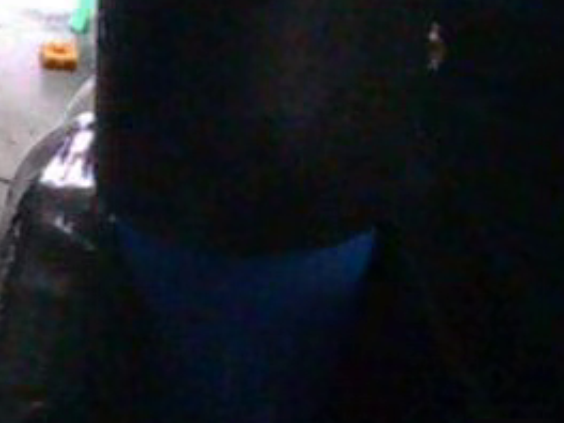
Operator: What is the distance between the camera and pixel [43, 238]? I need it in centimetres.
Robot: Estimated at 6.6 centimetres.
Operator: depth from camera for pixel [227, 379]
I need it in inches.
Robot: I'd say 2.8 inches.
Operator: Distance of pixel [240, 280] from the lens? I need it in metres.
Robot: I'd say 0.067 metres.
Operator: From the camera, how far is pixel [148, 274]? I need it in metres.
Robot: Approximately 0.069 metres.
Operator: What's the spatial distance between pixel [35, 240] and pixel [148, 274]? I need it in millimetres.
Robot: They're about 9 millimetres apart.
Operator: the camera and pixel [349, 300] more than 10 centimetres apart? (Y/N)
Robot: N
